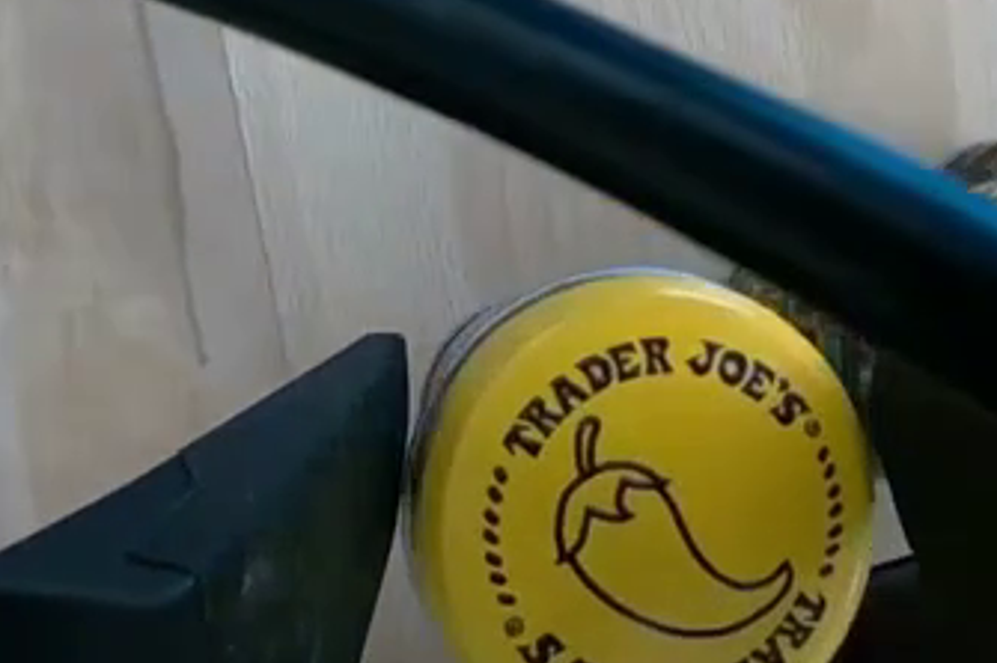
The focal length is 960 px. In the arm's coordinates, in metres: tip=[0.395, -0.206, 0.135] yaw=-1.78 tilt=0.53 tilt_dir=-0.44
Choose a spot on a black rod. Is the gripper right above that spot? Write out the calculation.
Black rod: pixel (480, 46)
Spot straight below the gripper: (645, 372)
Offset right in the image ≈ -0.023 m
Offset up in the image ≈ 0.017 m
Image right, in the arm's axes = (cos(yaw), sin(yaw)) = (cos(-1.78), sin(-1.78)) = (-0.208, -0.978)
Image up, in the arm's axes = (-sin(yaw), cos(yaw)) = (0.978, -0.208)
Move = offset right × image right + offset up × image up = -0.023 × (-0.208, -0.978) + 0.017 × (0.978, -0.208) = (0.021, 0.019) m
New position = tip + move = (0.395, -0.206) + (0.021, 0.019) = (0.416, -0.187) m
Distance to move = √(0.021² + 0.019²) = 0.028 m
Lined up (within 0.02 m)? 0.028 ≥ 0.02, so no
